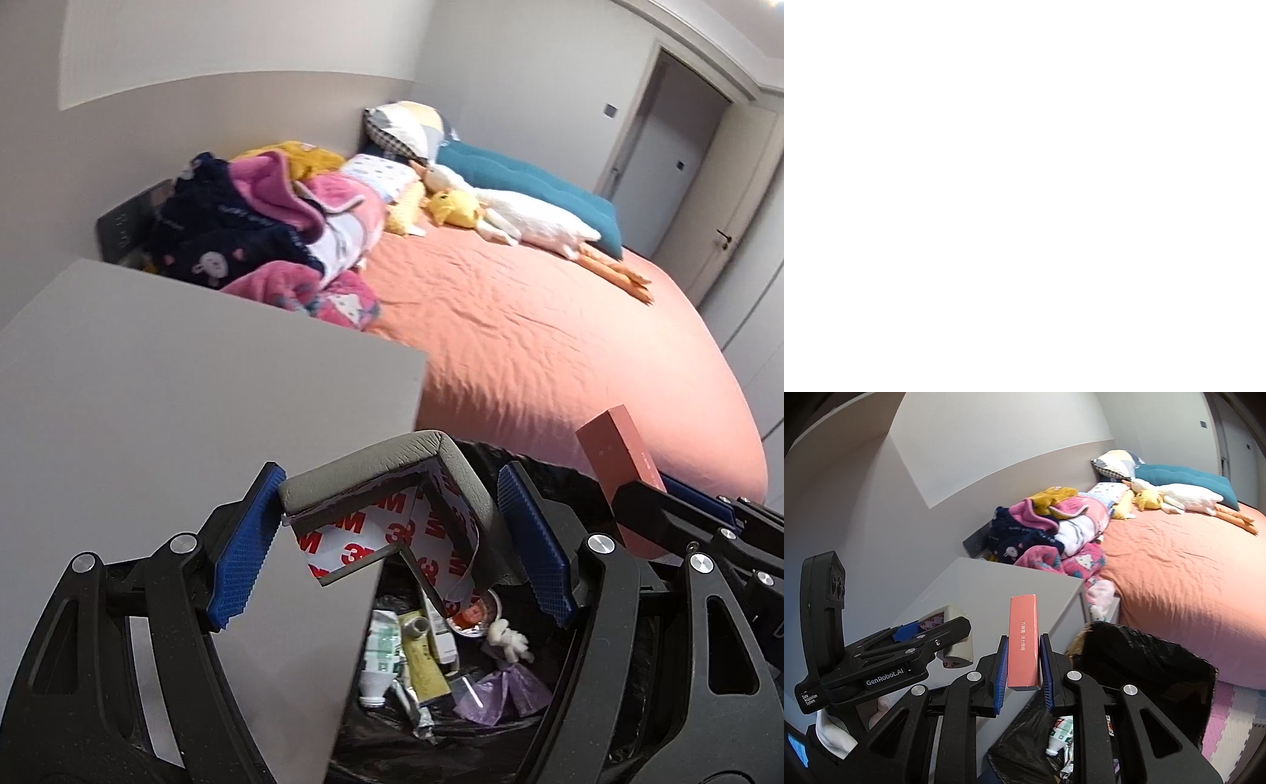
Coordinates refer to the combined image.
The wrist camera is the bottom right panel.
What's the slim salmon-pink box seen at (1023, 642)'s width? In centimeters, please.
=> 1.9 cm
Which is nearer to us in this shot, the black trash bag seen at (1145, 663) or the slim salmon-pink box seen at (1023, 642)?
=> the slim salmon-pink box
